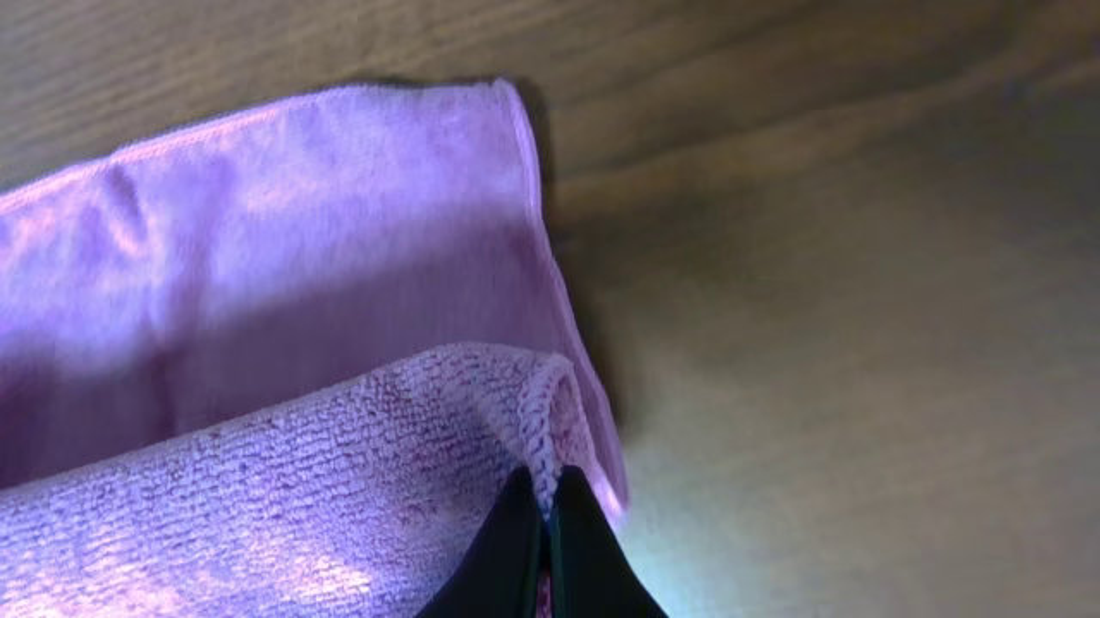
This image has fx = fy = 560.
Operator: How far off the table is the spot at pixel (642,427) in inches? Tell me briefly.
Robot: It's 0.0 in up.
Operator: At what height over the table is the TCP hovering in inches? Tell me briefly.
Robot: The drop is 3.3 in.
